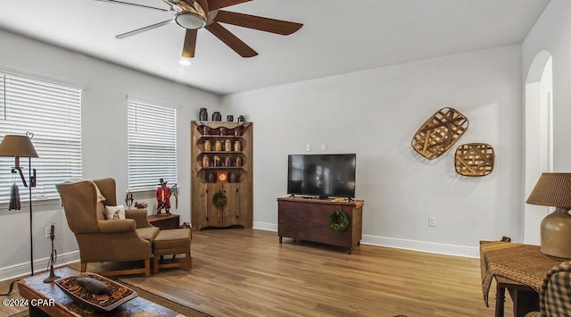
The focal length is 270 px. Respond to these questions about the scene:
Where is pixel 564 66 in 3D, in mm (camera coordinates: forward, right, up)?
(2043, 2122, 699)

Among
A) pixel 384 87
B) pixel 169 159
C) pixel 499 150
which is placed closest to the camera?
pixel 499 150

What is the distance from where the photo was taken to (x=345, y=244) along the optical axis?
363cm

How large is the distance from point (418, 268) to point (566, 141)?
6.15ft

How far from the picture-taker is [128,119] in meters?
4.11

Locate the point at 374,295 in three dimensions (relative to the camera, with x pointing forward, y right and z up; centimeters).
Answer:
(249, 82, -127)

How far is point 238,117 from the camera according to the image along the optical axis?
5367 millimetres

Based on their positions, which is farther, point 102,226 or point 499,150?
point 499,150

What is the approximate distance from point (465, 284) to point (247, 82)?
4.18 metres

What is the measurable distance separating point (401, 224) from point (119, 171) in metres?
4.21

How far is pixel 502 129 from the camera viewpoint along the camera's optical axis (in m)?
3.31

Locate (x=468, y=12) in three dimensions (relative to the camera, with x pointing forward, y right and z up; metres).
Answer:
(2.56, 1.75, 1.39)

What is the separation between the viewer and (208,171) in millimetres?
5281

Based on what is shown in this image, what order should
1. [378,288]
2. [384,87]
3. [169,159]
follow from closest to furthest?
[378,288], [384,87], [169,159]

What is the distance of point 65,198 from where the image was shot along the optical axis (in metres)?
2.78

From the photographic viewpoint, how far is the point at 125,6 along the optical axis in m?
2.42

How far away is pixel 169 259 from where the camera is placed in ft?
11.5

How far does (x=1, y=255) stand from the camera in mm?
2879

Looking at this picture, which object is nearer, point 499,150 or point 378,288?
point 378,288

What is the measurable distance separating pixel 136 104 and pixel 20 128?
1.46 m

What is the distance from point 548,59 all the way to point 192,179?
5209mm

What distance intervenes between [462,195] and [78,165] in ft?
16.5

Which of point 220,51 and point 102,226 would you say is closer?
point 102,226
